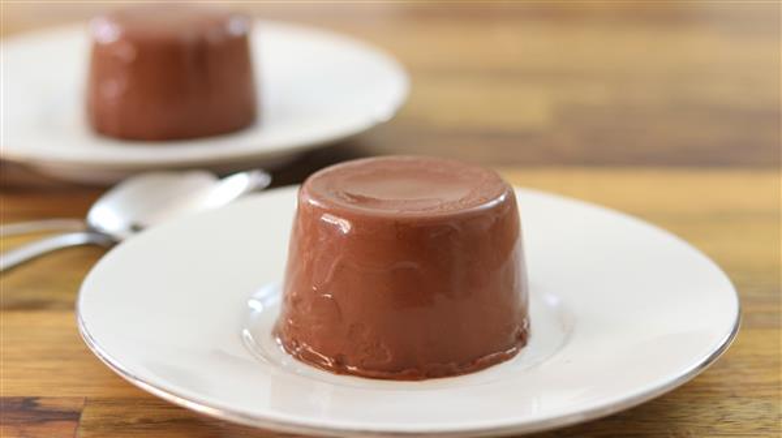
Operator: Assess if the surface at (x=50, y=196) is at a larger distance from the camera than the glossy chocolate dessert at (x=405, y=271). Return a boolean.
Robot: True
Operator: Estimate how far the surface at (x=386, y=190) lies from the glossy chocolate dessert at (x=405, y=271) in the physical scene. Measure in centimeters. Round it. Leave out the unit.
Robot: 3
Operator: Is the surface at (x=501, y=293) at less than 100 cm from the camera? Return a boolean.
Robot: True
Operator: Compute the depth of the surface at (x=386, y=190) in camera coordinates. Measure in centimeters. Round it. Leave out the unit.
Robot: 60
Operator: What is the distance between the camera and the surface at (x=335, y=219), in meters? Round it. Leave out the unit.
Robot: 0.59
